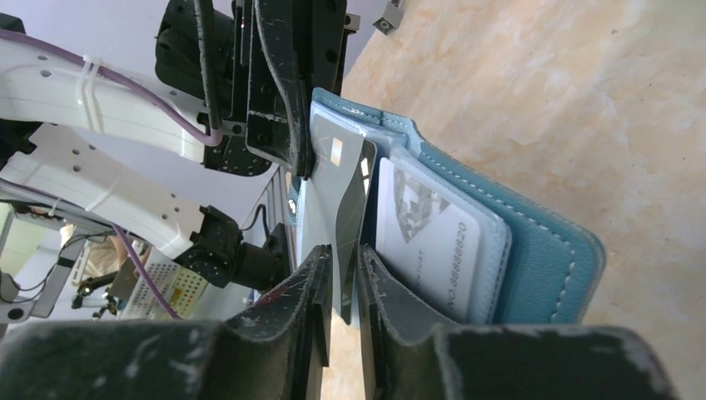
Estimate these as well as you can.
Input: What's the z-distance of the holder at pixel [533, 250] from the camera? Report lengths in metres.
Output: 0.074 metres
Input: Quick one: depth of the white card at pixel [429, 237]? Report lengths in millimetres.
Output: 102 millimetres
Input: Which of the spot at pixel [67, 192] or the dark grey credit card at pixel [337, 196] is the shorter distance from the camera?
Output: The dark grey credit card at pixel [337, 196]
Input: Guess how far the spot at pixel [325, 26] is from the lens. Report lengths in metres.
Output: 0.214 metres
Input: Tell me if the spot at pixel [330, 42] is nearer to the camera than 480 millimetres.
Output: Yes
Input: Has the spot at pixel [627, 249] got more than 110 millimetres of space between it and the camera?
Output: Yes
